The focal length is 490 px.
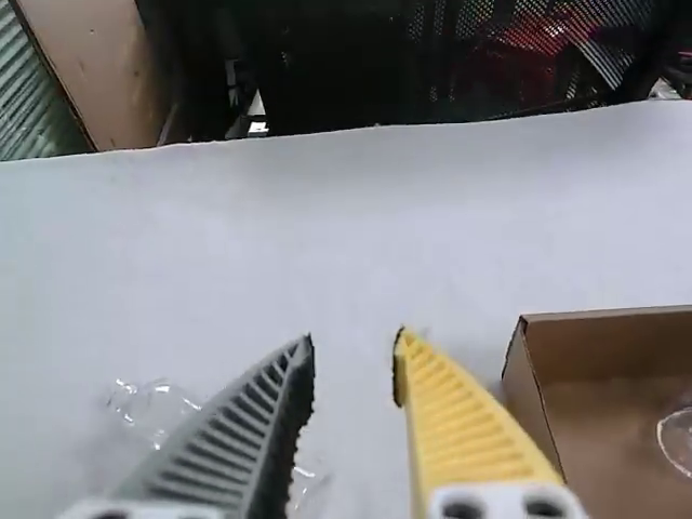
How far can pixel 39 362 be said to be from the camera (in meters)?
0.28

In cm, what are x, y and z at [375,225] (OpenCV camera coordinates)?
(2.1, -2.3, 34.5)

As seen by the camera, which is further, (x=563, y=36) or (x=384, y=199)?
(x=563, y=36)

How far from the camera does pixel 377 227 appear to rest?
1.124ft

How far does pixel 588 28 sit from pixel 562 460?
1.592ft

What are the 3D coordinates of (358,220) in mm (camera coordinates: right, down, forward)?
(8, -27, 349)

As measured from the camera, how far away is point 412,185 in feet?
1.22

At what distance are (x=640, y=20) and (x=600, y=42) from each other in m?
0.04

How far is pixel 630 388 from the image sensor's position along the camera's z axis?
24.5 cm

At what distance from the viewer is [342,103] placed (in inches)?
23.55

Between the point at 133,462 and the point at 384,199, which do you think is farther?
the point at 384,199

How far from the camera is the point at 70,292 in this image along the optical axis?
1.035 ft

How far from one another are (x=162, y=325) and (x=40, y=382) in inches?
2.71

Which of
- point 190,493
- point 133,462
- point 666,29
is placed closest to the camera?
point 190,493

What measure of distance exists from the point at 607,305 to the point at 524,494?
24.0 cm

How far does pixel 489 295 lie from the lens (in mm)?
294

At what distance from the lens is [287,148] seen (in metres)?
0.42

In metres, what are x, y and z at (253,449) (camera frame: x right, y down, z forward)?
(-0.017, 0.035, 0.090)

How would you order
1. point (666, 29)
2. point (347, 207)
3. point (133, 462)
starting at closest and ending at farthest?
1. point (133, 462)
2. point (347, 207)
3. point (666, 29)

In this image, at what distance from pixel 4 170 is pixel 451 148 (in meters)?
0.38

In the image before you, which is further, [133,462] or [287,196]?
[287,196]

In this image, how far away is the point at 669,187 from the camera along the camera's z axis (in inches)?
13.87

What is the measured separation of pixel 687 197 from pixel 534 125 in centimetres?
12.9
